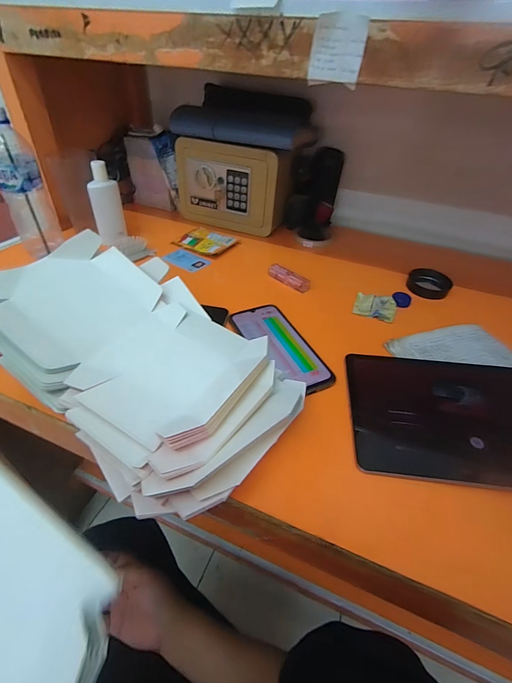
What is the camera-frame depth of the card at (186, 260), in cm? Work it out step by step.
Edge pixels: (163, 257), (210, 263)
Real span parallel to the image plane ≈ 9.2 cm
Span in pixels = sqrt((210 - 163)^2 + (263 - 257)^2) = 47 px
Focal length ≈ 330 px
Depth = focal length * real span / span in pixels = 330 * 9.2 / 47 = 64.6 cm
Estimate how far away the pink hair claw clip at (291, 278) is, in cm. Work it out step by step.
Edge pixels: (269, 268), (309, 288)
Real span parallel to the image plane ≈ 8.1 cm
Span in pixels = sqrt((309 - 269)^2 + (288 - 268)^2) = 45 px
Depth = focal length * real span / span in pixels = 330 * 8.1 / 45 = 59.4 cm
